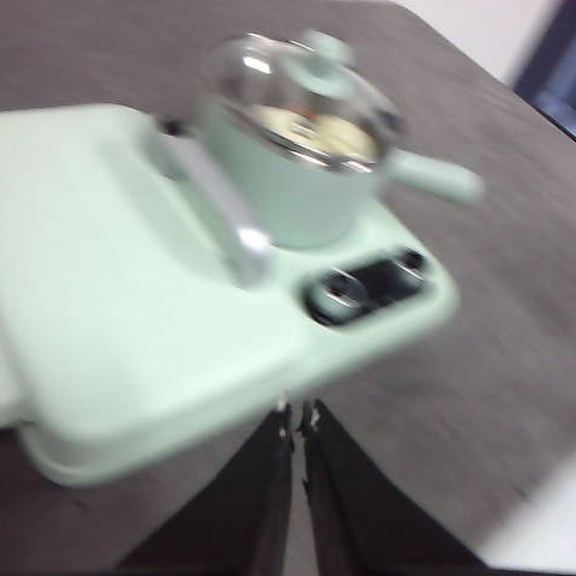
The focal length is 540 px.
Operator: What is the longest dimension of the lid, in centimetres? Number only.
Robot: 15.6
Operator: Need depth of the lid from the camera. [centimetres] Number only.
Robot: 39.8
